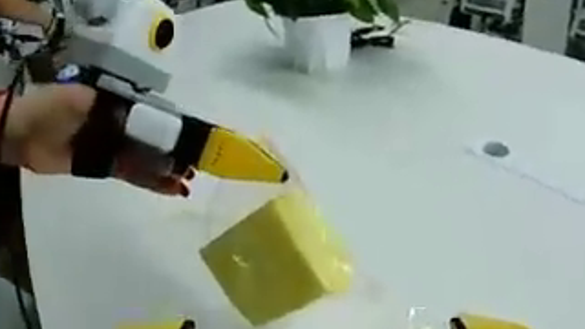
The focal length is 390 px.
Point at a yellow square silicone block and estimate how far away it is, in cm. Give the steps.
Pixel: (280, 260)
Endpoints: (248, 215), (306, 303)
Apparent span = sqrt((306 - 248)^2 + (303 - 215)^2) = 105 px
Physical span ≈ 6.4 cm
Depth = focal length * physical span / apparent span = 390 * 6.4 / 105 = 23.8 cm
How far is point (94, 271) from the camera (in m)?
0.371
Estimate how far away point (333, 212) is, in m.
0.440
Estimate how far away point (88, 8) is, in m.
0.221
